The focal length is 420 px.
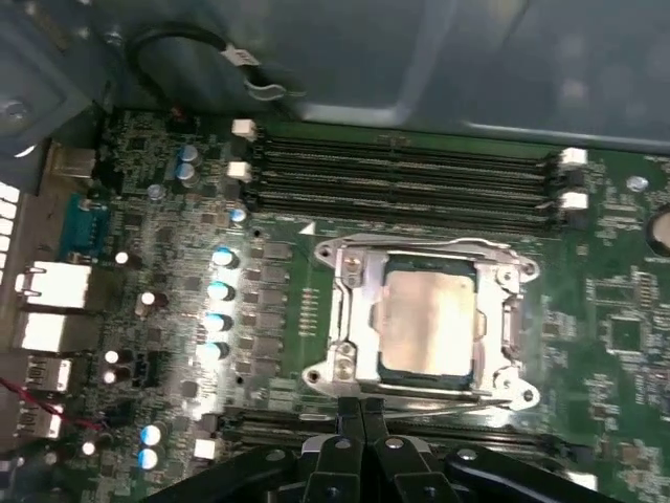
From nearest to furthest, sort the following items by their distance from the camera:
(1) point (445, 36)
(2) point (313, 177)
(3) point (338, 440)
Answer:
1. (3) point (338, 440)
2. (1) point (445, 36)
3. (2) point (313, 177)

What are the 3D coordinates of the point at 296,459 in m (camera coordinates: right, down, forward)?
(-0.009, 0.054, 0.109)

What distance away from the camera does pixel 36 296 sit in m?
0.157

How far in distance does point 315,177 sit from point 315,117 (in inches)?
1.21

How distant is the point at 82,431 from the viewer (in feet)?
0.559

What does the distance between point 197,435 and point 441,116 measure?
0.171 meters

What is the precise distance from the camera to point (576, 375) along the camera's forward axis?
7.21 inches

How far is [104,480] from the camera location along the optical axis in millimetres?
174

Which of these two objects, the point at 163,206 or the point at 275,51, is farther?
the point at 163,206

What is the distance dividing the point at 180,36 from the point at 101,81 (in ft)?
0.117

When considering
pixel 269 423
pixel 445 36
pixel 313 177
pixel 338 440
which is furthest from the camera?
pixel 313 177

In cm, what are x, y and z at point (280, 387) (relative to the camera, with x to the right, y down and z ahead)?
(-2.3, 5.7, 18.0)

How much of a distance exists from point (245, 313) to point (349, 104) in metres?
0.107

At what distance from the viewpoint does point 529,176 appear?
0.638 feet

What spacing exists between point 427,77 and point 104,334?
0.576 ft

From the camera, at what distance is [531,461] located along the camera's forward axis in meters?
0.170

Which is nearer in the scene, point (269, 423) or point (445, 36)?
point (445, 36)

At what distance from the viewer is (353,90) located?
181mm

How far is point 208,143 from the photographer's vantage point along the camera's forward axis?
0.199 metres

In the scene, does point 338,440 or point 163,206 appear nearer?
point 338,440

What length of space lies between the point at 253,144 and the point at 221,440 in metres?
0.126

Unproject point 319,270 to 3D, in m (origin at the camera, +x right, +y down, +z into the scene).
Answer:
(-0.006, 0.007, 0.189)

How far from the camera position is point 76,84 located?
0.142m
